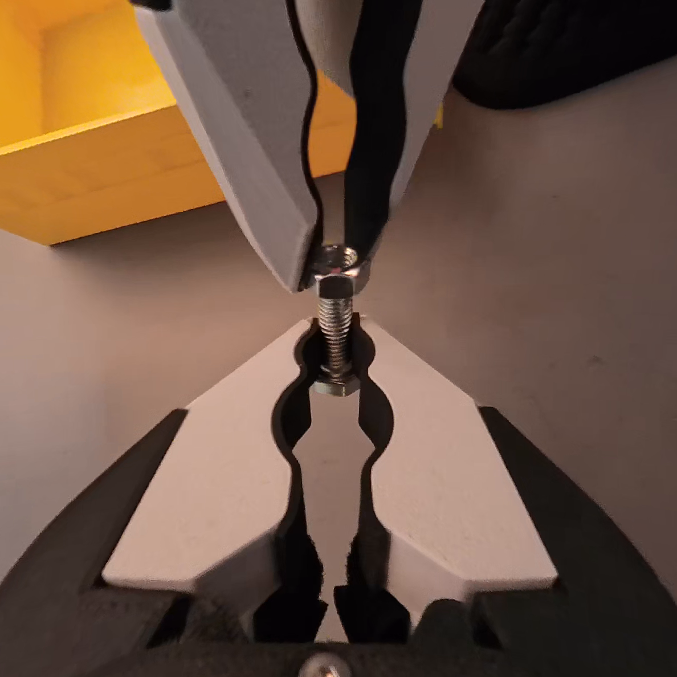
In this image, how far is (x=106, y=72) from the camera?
0.357 meters

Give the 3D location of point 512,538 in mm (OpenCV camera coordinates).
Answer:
(26, 30, 68)

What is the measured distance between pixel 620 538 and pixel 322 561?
213 millimetres

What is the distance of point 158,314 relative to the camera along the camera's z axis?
1.007ft

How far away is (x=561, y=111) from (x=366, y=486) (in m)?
0.287

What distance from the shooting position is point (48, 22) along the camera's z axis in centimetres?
37.4

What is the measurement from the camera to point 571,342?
250 mm

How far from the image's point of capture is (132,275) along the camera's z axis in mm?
318

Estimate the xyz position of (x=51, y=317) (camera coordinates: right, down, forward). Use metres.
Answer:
(-0.202, -0.014, 0.325)

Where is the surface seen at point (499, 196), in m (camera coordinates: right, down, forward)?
(0.095, -0.082, 0.276)

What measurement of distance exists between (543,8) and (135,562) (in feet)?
1.115

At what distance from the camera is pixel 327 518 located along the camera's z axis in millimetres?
256

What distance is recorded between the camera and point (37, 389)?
0.314 m

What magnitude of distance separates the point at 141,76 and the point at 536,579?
40.3 cm

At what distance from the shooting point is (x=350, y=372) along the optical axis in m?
0.135

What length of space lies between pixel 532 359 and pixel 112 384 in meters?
0.262

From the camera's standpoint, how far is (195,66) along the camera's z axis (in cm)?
7.5
